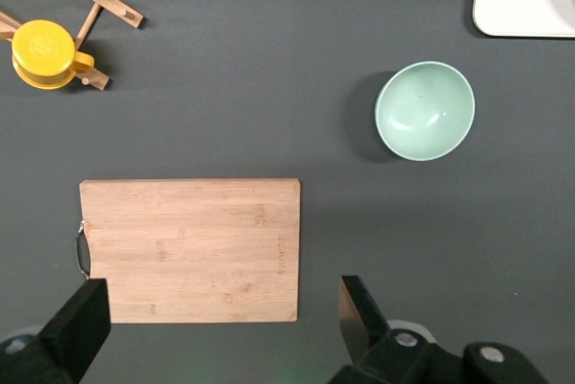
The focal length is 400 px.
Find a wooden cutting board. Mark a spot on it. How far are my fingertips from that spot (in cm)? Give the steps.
Where the fingertips would meet: at (225, 302), depth ≈ 16.4 cm
Wooden cutting board: at (184, 250), depth ≈ 61.6 cm
Forward = object depth - fingertip depth = 61.6 - 16.4 = 45.2 cm
Right of the fingertips ≈ -9.2 cm
Down from the fingertips ≈ 8.9 cm
Straight-line distance = √(forward² + right² + down²) = √(45.2² + (-9.2)² + 8.9²) = 47.0 cm
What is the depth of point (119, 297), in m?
0.63
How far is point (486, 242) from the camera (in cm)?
63.2
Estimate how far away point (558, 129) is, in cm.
59.4
